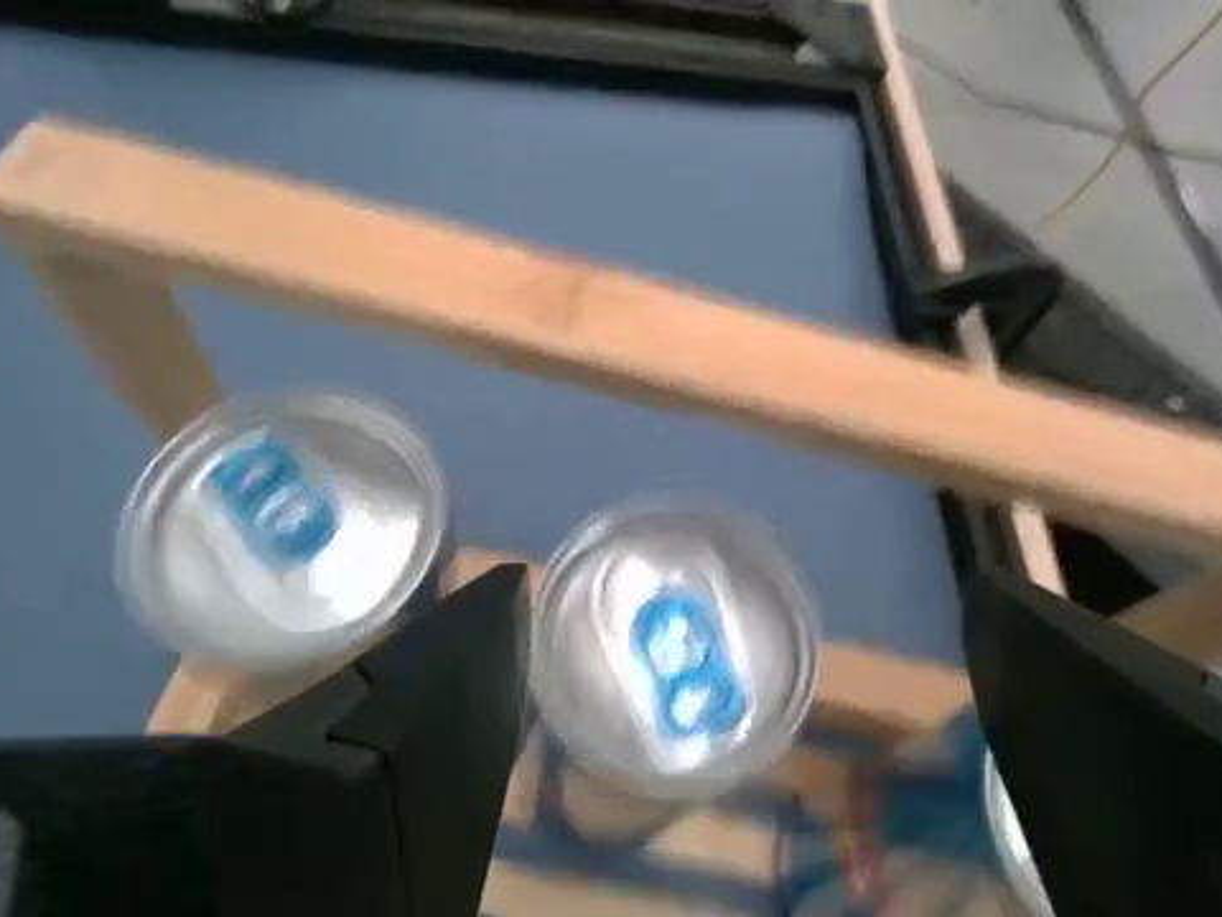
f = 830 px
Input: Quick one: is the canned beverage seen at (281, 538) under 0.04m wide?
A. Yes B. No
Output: B
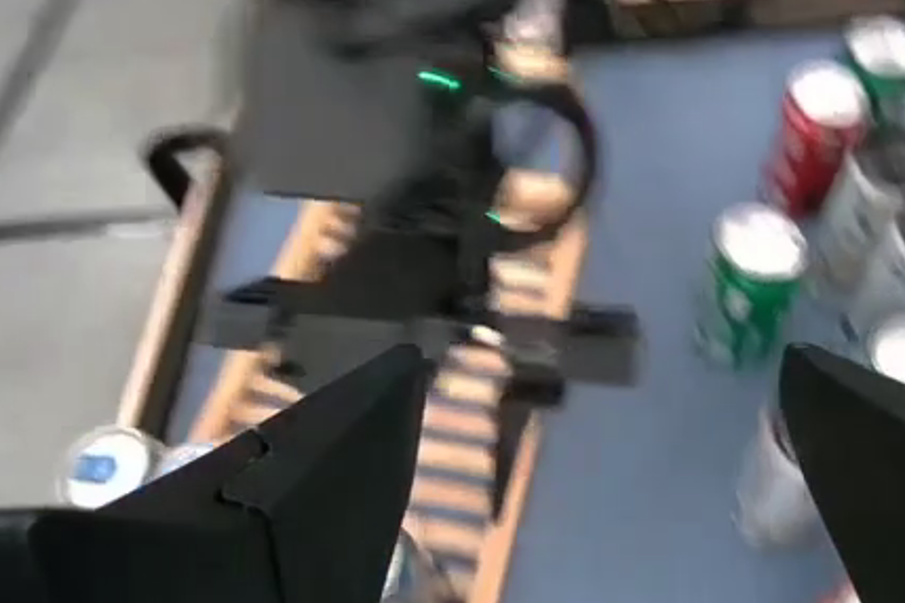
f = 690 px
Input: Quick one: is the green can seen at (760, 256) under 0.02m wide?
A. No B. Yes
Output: A
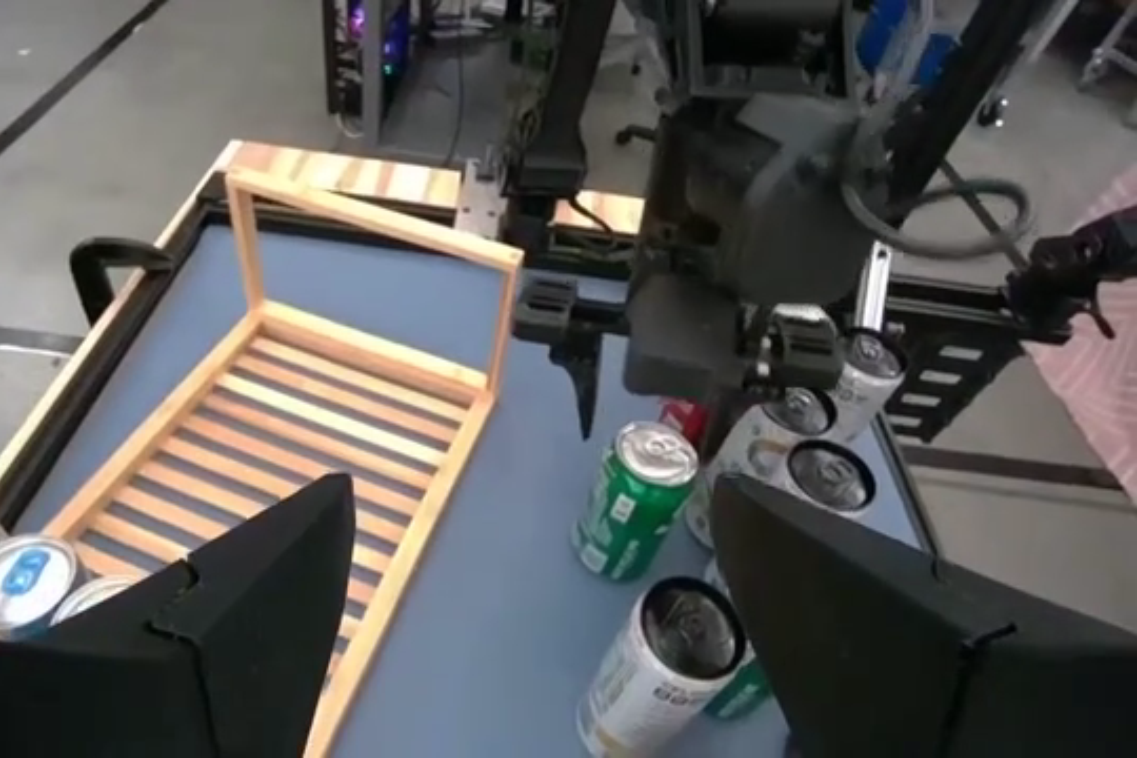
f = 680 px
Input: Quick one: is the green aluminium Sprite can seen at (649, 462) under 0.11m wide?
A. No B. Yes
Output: B
